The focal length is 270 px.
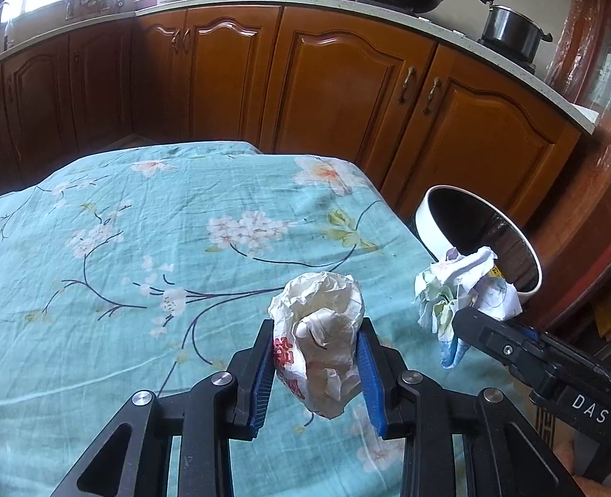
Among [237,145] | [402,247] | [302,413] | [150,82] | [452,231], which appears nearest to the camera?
[302,413]

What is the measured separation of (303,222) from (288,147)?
26.85 inches

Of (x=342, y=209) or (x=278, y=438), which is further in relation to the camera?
(x=342, y=209)

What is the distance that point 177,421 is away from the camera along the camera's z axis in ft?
0.22

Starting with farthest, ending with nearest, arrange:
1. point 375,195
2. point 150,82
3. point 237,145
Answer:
point 150,82, point 237,145, point 375,195

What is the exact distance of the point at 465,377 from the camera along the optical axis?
0.611 feet

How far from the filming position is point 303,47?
65.7 centimetres

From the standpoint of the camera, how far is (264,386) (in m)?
0.09

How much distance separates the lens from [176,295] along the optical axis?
20.2 centimetres

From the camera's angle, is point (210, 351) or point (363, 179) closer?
point (210, 351)

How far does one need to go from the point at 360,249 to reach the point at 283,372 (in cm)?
18.8

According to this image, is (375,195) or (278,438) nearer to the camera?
(278,438)

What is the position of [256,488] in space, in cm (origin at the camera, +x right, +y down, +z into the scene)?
(-3.0, 13.9, 11.6)

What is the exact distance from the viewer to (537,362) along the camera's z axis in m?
0.09

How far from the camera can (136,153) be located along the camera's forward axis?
445 mm

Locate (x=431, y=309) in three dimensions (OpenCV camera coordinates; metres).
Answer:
(0.087, 0.042, 0.177)

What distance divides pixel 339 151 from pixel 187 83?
0.68 m

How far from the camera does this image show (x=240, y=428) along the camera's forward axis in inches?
2.61

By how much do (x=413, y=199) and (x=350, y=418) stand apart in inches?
29.73

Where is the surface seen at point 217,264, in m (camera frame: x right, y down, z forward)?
(-0.075, 0.013, 0.232)

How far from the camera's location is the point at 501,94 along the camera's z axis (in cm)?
49.3

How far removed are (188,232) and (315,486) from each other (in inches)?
9.18

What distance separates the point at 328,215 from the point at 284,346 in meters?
0.21
